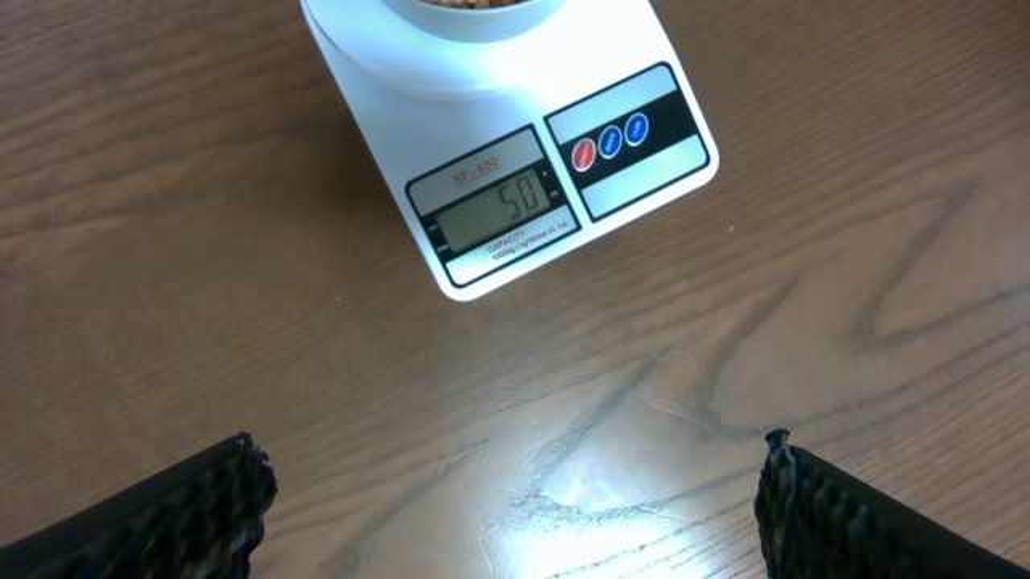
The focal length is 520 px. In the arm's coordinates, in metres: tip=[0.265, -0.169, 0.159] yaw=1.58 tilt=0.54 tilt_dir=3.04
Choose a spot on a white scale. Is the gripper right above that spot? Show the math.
White scale: at (523, 103)
Spot straight below the gripper: (495, 383)
Gap right in the picture ≈ 0.010 m
Gap up in the picture ≈ 0.133 m
Picture right, in the arm's axes = (cos(yaw), sin(yaw)) = (cos(1.58), sin(1.58)) = (-0.009, 1.000)
Picture up, in the arm's axes = (-sin(yaw), cos(yaw)) = (-1.000, -0.009)
Move = gap right × picture right + gap up × picture up = 0.010 × (-0.009, 1.000) + 0.133 × (-1.000, -0.009) = (-0.133, 0.009) m
New position = tip + move = (0.265, -0.169) + (-0.133, 0.009) = (0.132, -0.160) m
Length of the move = √((-0.133)² + 0.009²) = 0.133 m
Lined up (within 0.02 m)? 0.133 ≥ 0.02, so no
